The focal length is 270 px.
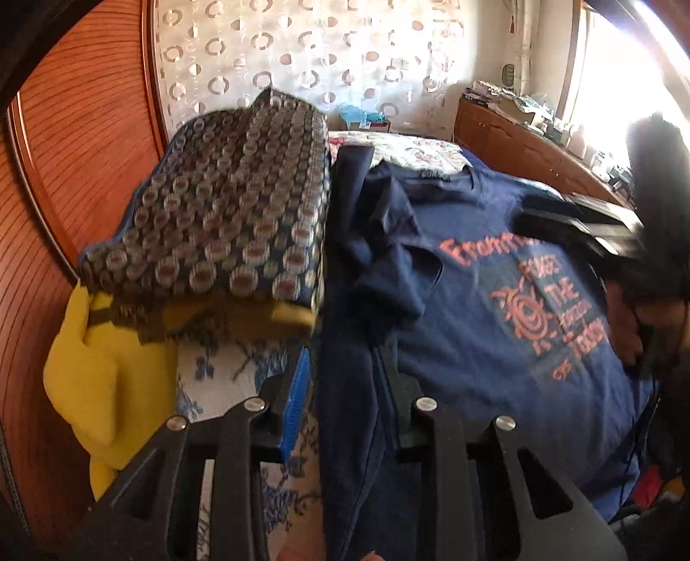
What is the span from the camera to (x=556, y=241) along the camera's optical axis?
4.79 inches

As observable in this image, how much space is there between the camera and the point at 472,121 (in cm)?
166.3

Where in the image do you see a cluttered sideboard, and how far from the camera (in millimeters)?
(530,138), 1165 millimeters

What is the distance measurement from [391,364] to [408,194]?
26.0 cm

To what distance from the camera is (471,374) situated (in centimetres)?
17.2

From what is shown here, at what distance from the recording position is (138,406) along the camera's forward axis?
0.567 ft

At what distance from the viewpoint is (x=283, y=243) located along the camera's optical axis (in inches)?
6.12

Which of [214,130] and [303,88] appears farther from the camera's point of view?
[303,88]

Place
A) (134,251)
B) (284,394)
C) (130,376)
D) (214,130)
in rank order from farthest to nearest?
(214,130), (130,376), (134,251), (284,394)

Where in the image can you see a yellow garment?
(99, 380)

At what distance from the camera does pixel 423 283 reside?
0.214 metres

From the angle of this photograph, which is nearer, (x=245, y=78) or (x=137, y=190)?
(x=137, y=190)

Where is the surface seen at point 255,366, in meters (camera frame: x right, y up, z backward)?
(-0.062, -0.057, -0.174)

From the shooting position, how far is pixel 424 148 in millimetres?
1194

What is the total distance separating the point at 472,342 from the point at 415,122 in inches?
85.97

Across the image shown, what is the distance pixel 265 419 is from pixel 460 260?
24.1 cm

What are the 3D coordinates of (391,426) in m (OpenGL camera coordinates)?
(0.015, -0.044, -0.074)

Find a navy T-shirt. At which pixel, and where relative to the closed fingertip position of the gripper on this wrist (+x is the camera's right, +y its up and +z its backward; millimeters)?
[495, 302], offset (143, 20, -89)

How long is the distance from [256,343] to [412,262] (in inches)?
5.61

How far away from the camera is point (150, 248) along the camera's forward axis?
0.465 feet
